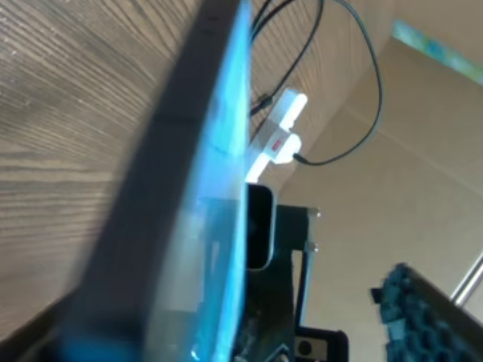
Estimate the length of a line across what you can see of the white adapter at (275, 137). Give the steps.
True size ≈ 6.7 cm
Edges: (259, 127), (296, 151)
Size in the image = √((296 − 259)² + (151 − 127)²) = 44 px
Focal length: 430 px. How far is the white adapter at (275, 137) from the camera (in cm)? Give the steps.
Distance from the camera = focal length × true size ÷ size in the image = 430 × 6.7 ÷ 44 = 65.5 cm
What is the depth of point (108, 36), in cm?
29.5
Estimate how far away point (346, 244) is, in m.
0.990
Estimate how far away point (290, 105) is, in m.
0.639
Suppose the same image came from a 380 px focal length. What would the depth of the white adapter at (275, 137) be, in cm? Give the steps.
Distance from the camera = focal length × true size ÷ size in the image = 380 × 6.7 ÷ 44 = 57.9 cm
